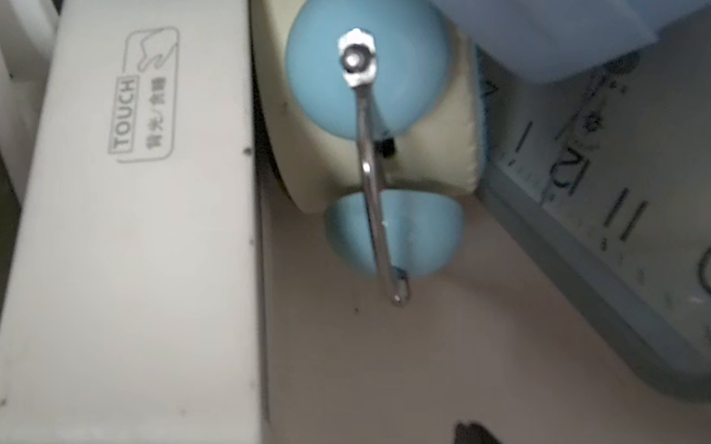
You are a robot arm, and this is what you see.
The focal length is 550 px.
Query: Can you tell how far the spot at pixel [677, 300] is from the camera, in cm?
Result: 13.3 centimetres or so.
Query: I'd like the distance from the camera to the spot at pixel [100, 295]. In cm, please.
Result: 9.1 centimetres.
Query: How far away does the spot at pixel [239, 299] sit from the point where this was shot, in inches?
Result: 3.7 inches from the camera.
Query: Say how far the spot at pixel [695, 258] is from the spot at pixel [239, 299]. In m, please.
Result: About 0.093 metres apart.
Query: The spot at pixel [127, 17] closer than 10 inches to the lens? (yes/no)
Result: Yes.
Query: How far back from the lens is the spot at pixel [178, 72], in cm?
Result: I'd estimate 10.2 centimetres.
